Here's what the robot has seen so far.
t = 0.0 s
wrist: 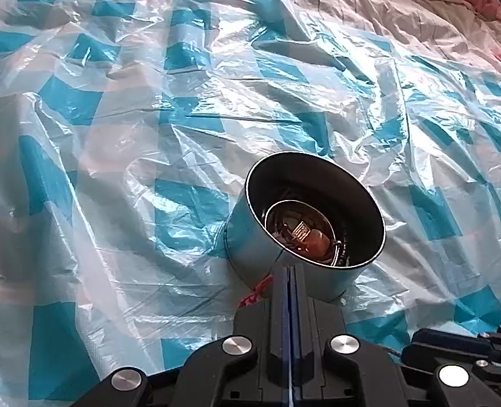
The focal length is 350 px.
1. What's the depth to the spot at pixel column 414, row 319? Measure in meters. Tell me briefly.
Depth: 0.232 metres.
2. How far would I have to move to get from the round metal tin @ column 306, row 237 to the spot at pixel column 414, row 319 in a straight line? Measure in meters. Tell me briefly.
approx 0.104 metres
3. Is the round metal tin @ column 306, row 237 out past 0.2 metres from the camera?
yep
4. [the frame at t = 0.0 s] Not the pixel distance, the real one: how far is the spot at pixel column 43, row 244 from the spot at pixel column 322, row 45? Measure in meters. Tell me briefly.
Best guess: 0.443 metres.
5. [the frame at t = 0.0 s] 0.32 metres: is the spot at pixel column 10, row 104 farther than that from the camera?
nope
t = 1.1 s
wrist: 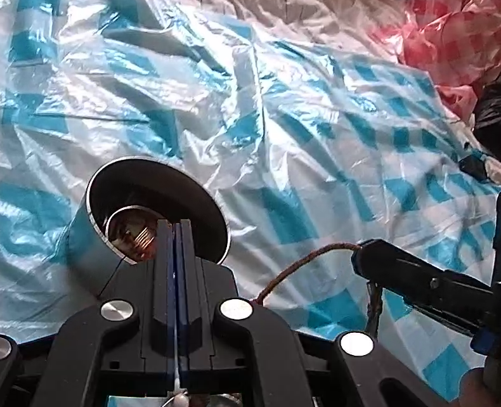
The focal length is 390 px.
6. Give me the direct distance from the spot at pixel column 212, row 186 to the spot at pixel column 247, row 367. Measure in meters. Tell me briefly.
Estimated: 0.276 metres.
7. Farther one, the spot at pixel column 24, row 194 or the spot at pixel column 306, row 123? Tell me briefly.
Farther: the spot at pixel column 306, row 123
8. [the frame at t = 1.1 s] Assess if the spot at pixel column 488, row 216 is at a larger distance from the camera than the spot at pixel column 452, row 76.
nope
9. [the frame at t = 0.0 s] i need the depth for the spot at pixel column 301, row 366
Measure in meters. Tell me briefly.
Roughly 0.076 metres from the viewpoint.
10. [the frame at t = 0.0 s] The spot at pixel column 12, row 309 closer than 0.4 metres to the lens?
yep
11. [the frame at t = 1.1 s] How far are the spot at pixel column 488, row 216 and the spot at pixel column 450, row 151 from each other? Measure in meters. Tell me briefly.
About 0.169 metres apart.
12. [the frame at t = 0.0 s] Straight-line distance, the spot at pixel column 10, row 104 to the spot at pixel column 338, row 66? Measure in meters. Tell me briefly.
roughly 0.411 metres
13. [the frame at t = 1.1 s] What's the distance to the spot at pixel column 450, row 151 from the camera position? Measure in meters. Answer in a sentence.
It's about 0.718 metres away.
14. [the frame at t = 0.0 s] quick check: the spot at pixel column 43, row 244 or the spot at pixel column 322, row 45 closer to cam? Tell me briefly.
Looks like the spot at pixel column 43, row 244.
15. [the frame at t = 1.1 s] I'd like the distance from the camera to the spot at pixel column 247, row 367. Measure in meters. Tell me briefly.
Around 0.074 metres.
